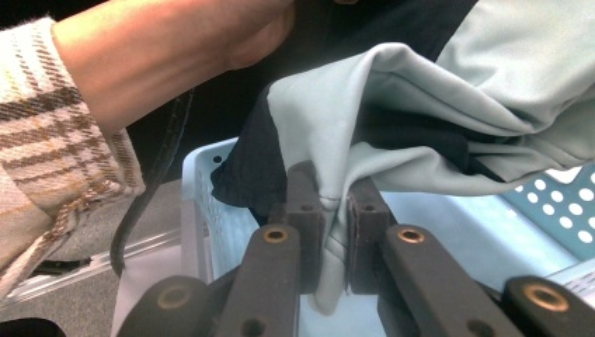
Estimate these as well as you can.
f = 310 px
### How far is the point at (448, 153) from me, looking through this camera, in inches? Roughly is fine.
~5 inches

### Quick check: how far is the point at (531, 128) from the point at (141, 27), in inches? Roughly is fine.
~7 inches

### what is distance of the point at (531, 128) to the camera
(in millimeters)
~120 millimeters

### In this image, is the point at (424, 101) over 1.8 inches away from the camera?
yes

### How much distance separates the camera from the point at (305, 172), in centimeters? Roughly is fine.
~10 centimeters

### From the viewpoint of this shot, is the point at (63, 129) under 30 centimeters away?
yes

